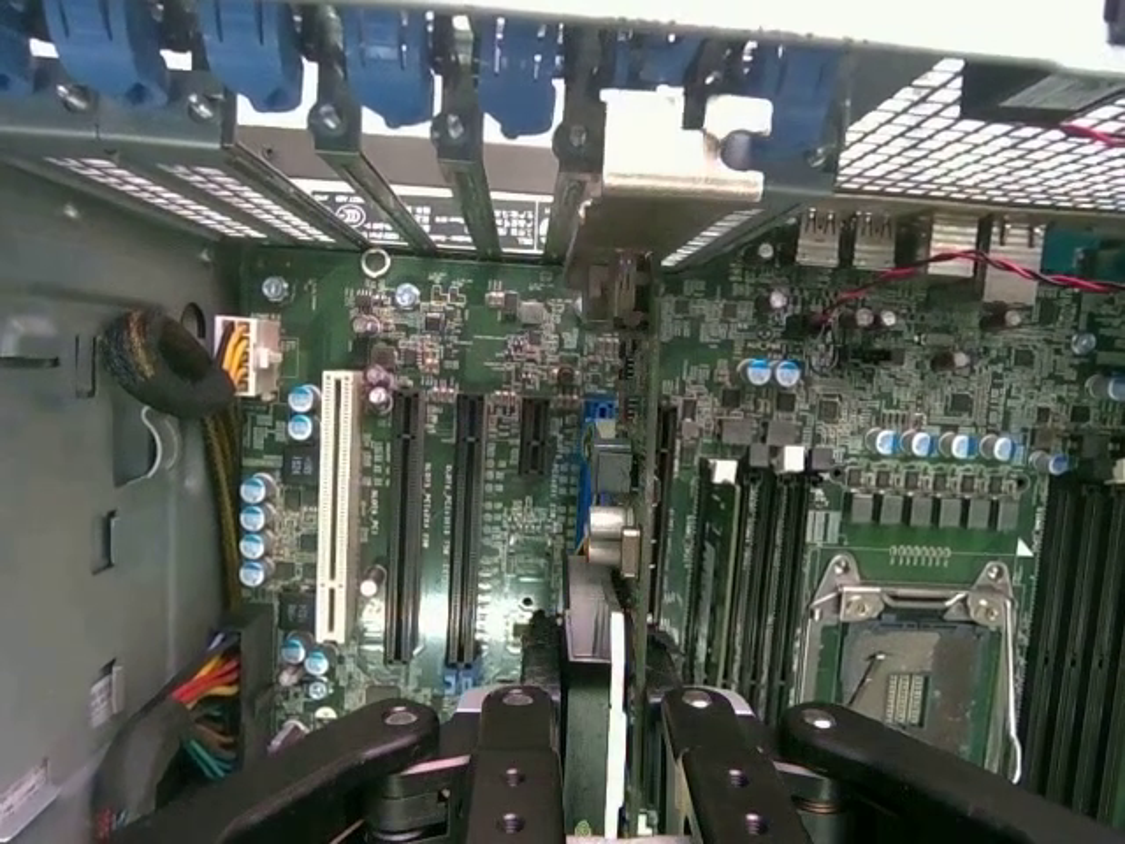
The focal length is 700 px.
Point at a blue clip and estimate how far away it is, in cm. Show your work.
Position in the image: (396, 53)
Opposite edges: (350, 69), (427, 62)
Apparent size = √((427 - 350)² + (69 - 62)²) = 77 px
True size ≈ 1.1 cm
Depth = focal length · true size / apparent size = 700 · 1.1 / 77 = 10.0 cm
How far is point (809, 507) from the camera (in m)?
0.23
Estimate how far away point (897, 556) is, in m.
0.24
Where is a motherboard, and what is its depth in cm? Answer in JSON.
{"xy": [512, 336], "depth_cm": 22.4}
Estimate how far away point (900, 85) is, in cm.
11.8
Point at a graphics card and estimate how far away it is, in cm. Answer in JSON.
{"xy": [596, 676], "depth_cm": 12.5}
